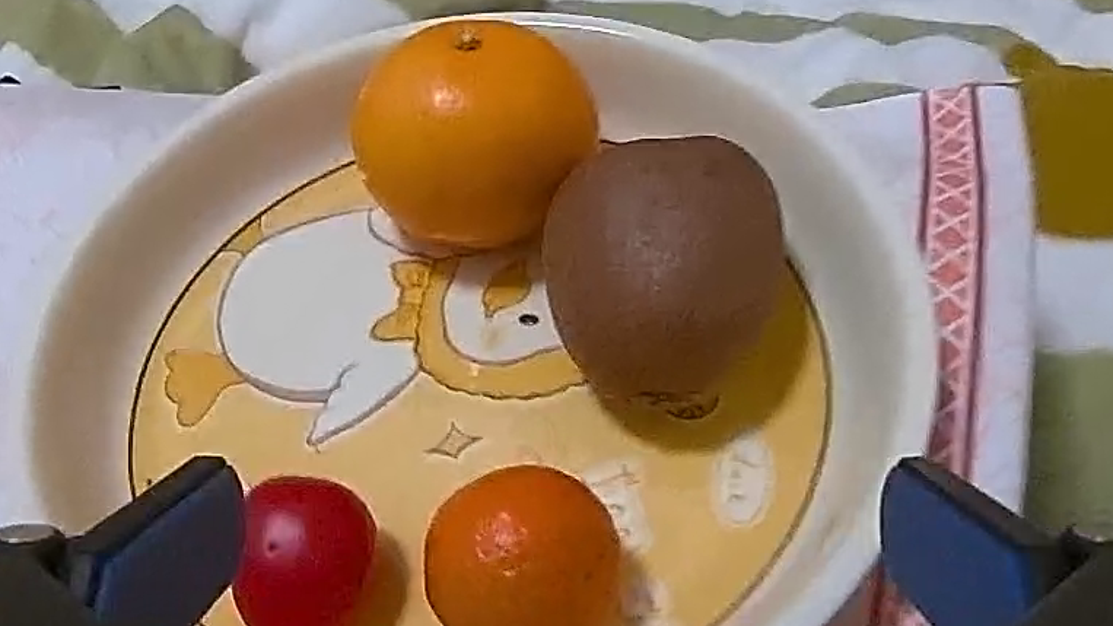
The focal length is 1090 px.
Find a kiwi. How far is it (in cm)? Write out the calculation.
Location: (665, 234)
Edges: (656, 138), (670, 398)
Span in the image = sqrt((670 - 656)^2 + (398 - 138)^2) = 260 px
True span: about 5.6 cm
Distance from the camera = focal length * true span / span in the image = 1090 * 5.6 / 260 = 23.5 cm
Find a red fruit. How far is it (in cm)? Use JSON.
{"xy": [308, 550], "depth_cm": 19.4}
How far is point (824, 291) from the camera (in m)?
0.24
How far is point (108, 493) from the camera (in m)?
0.22
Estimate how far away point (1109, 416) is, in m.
0.34
